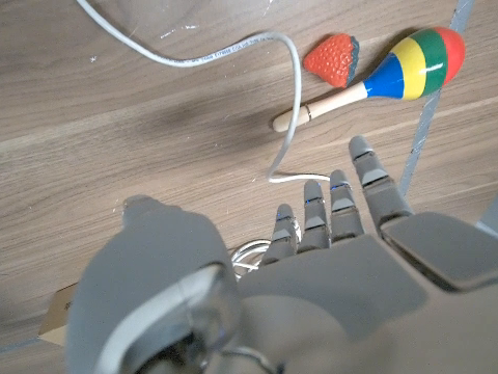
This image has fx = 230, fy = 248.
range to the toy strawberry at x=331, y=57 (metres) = 0.215
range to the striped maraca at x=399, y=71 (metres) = 0.222
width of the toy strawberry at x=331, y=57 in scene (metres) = 0.043
